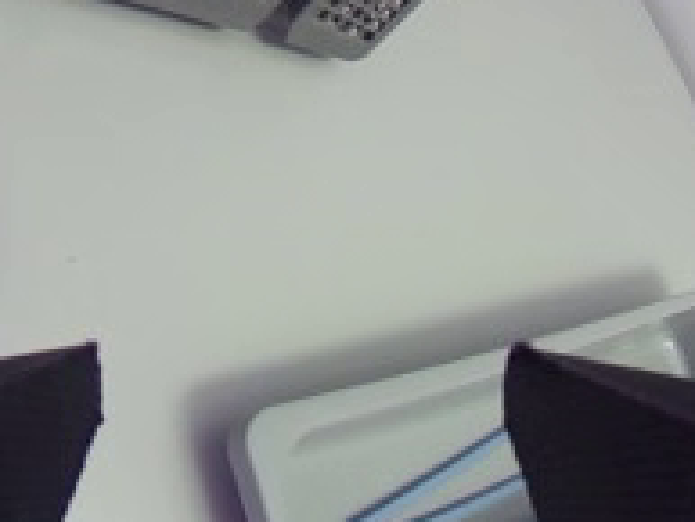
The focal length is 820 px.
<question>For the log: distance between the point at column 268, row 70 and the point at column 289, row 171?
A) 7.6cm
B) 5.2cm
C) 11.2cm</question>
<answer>B</answer>
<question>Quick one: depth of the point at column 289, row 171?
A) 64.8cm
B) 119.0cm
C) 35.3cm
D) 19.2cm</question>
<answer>C</answer>
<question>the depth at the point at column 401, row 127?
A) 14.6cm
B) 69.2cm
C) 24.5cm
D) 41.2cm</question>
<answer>D</answer>
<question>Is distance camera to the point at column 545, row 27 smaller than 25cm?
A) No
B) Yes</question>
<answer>A</answer>
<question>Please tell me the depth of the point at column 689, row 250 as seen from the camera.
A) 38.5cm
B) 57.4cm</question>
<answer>B</answer>
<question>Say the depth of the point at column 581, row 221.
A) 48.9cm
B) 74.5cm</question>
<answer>A</answer>
